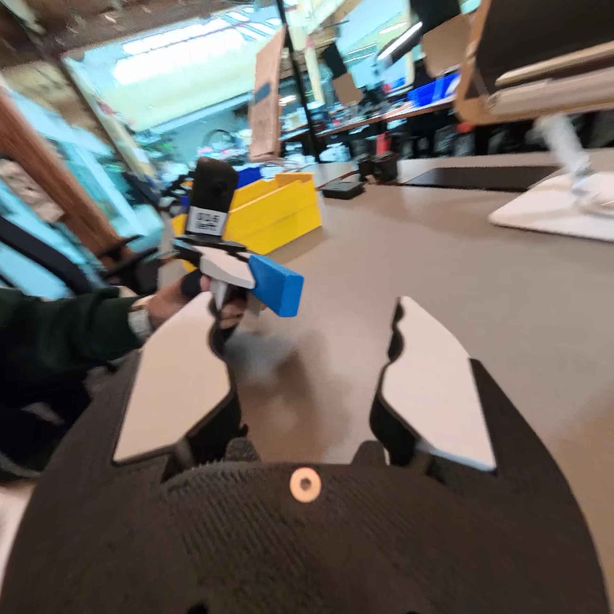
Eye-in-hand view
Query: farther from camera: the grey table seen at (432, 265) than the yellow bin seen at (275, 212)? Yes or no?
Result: no
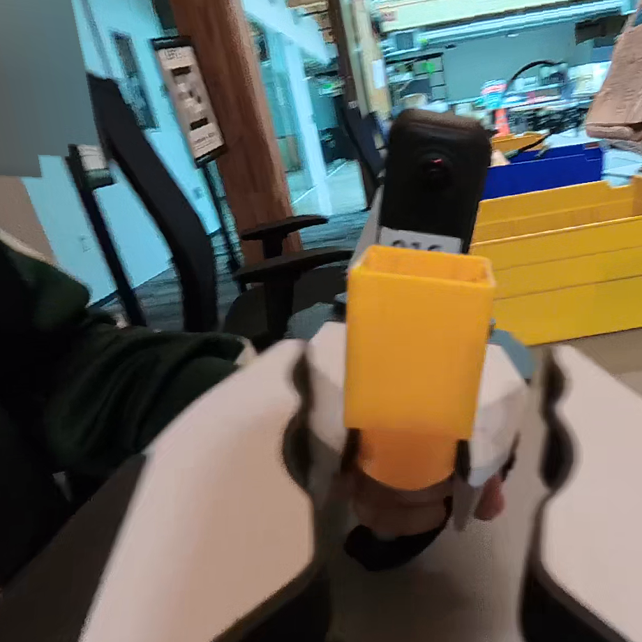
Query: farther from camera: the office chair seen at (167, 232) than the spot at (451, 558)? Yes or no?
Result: yes
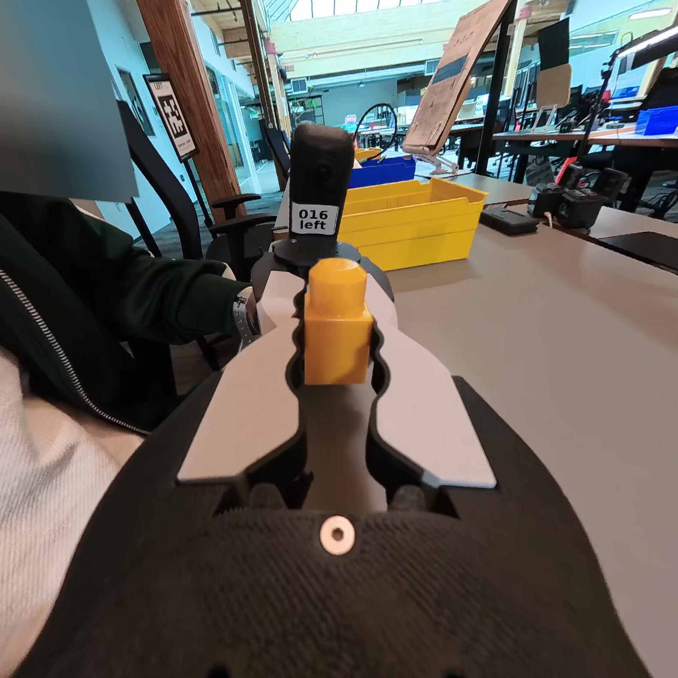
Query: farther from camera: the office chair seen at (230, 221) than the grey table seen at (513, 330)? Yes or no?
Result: yes
